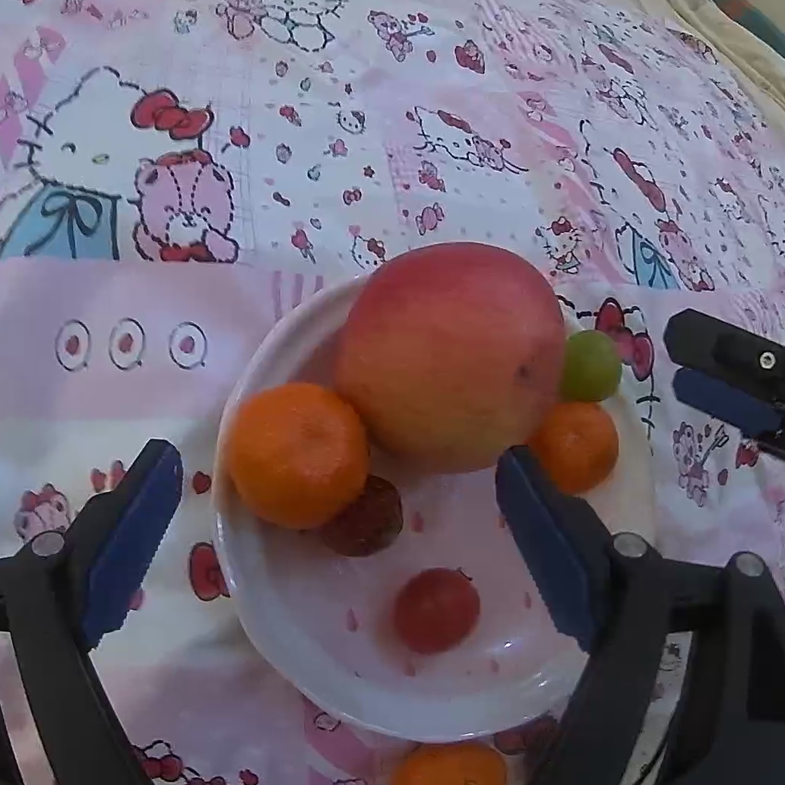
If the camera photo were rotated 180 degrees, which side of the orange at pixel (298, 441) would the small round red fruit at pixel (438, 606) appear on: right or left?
Left.
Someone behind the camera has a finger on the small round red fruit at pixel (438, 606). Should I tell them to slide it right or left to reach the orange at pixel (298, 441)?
Left.
